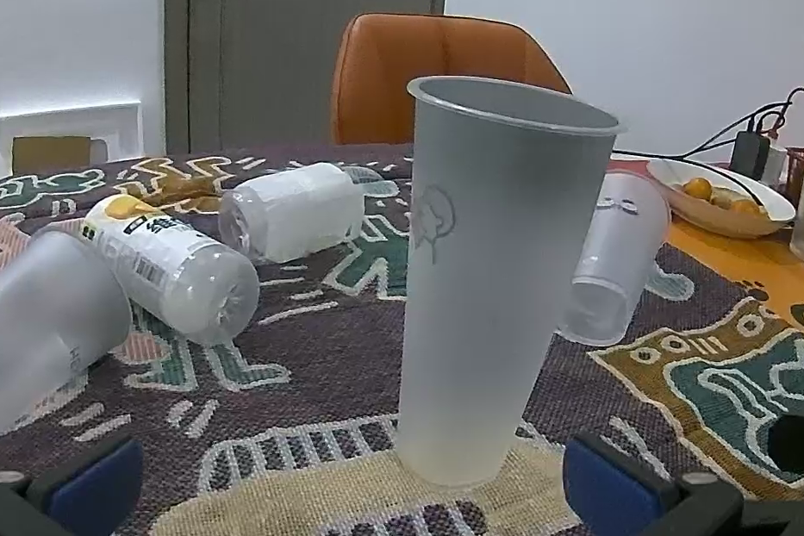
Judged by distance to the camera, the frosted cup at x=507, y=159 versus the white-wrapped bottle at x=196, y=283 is closer.
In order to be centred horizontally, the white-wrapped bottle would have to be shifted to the right.
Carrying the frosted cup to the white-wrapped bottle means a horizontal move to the left in the frame.
